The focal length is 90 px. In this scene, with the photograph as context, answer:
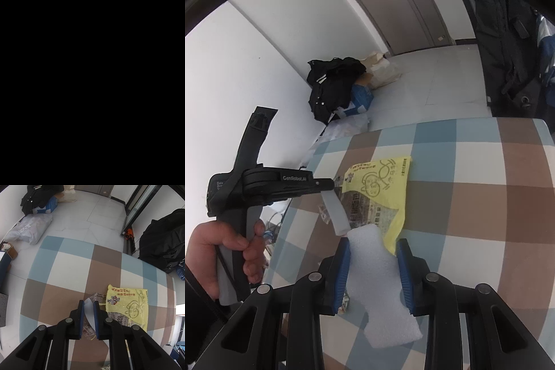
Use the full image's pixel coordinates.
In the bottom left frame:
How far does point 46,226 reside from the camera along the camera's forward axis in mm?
619

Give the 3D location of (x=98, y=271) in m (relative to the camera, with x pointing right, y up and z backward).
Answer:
(0.011, 0.010, -0.158)

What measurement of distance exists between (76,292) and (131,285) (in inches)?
4.36

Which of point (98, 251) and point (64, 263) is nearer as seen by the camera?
point (64, 263)

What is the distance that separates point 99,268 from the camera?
16.0 centimetres

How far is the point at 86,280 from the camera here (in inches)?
5.81

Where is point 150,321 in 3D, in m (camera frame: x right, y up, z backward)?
(0.141, -0.102, -0.157)

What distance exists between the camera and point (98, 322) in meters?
0.07

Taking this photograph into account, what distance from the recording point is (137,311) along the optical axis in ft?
0.45

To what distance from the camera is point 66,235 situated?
695mm

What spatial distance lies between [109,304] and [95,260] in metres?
0.09

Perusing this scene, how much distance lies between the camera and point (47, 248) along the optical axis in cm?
14.7

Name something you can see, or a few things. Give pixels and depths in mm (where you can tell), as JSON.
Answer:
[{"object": "black backpack", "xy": [173, 239]}, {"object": "thin white strip", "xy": [90, 313], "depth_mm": 116}, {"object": "checked tablecloth", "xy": [65, 273], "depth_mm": 142}, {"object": "yellow snack bag", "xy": [127, 306], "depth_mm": 137}]

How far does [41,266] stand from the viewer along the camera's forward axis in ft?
0.44

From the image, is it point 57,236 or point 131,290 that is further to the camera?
point 57,236

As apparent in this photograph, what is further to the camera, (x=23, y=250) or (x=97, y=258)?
(x=23, y=250)

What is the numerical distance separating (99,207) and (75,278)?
1.41 metres

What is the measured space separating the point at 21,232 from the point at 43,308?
726 mm
